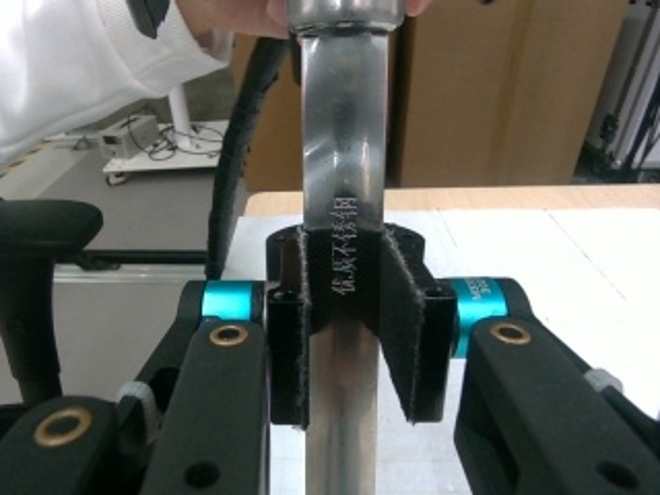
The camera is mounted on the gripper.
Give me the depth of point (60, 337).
around 125 cm
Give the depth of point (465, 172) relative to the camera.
around 193 cm
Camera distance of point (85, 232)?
around 45 cm
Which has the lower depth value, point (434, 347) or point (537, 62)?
point (434, 347)
